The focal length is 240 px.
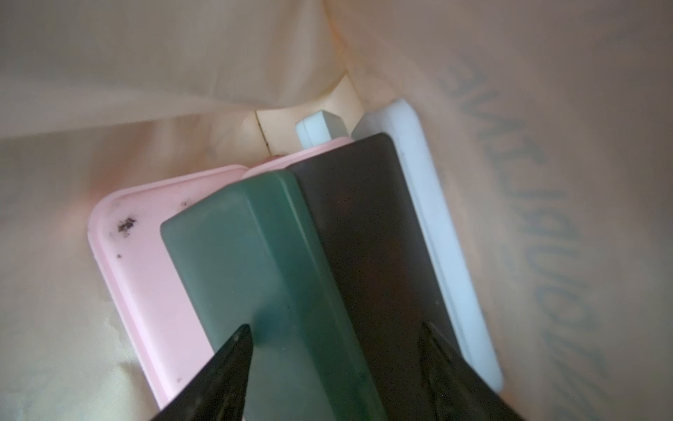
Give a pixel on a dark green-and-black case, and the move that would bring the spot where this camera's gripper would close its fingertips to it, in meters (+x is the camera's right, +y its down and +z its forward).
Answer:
[255,254], offset (-0.030, -0.034, -0.006)

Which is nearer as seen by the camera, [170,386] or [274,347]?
[274,347]

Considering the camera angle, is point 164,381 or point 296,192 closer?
point 296,192

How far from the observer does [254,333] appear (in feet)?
0.315

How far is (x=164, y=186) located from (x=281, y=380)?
0.365 ft

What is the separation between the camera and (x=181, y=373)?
12.7 cm

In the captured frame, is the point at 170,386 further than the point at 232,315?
Yes

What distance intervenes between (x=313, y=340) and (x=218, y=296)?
0.143 ft

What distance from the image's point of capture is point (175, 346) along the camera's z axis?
0.415 feet

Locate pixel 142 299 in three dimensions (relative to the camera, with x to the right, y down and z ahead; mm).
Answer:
(-97, 44, 120)

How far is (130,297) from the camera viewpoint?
0.118 meters

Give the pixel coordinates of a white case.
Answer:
[436, 219]

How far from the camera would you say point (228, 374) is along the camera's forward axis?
73 mm

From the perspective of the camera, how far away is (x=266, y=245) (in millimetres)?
86

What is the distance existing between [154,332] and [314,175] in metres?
0.113

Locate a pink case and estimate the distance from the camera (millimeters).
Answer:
(145,254), 122 millimeters

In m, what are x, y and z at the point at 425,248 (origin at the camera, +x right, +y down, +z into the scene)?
(0.062, 0.026, 0.156)

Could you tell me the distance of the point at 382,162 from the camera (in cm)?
13.8

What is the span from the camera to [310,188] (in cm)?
10.4

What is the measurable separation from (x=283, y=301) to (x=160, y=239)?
0.278 ft
